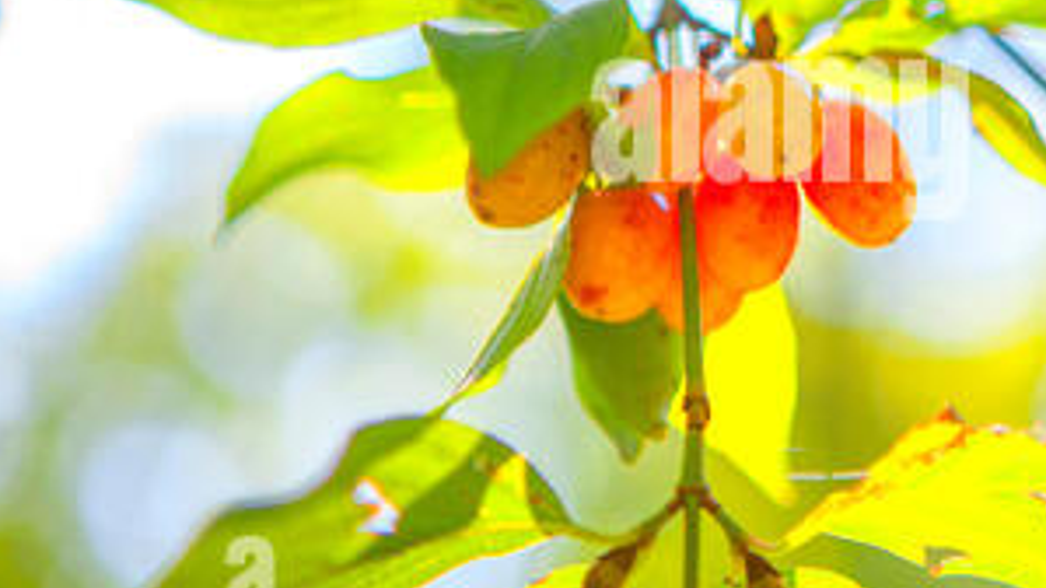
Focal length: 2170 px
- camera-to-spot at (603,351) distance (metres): 0.24
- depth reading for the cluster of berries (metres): 0.22
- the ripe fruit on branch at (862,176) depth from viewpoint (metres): 0.23
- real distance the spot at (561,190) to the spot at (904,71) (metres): 0.04
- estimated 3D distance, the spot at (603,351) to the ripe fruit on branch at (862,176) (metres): 0.04
